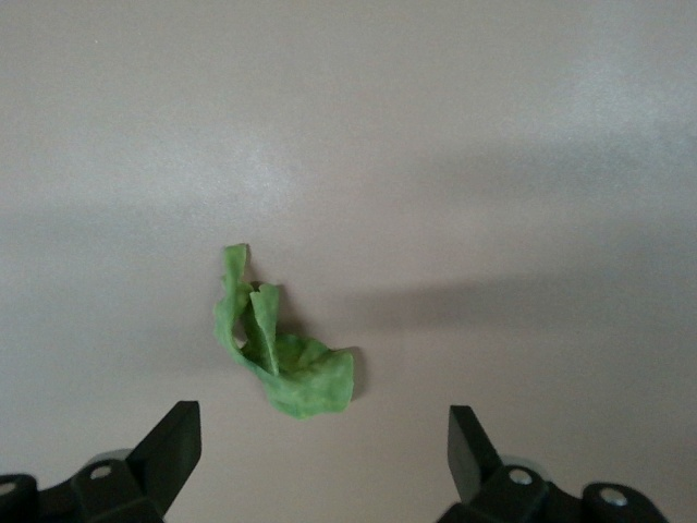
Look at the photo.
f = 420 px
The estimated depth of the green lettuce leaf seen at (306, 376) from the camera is 26.3 centimeters.
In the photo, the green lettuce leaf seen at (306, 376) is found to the left of the gripper.
